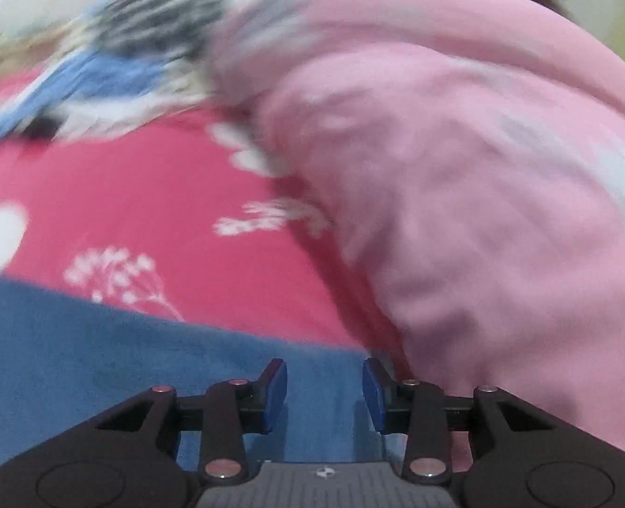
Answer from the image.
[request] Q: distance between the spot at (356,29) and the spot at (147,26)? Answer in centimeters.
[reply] About 49.2 cm apart.
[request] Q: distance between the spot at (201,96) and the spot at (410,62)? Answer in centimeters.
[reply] About 42.4 cm apart.
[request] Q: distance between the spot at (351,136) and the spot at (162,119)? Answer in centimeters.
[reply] About 39.3 cm apart.
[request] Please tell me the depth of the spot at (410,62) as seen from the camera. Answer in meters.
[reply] Depth: 0.198 m.
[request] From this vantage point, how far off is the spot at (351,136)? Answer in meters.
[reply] It's 0.195 m away.
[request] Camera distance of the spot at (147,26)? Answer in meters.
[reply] Roughly 0.514 m from the viewpoint.
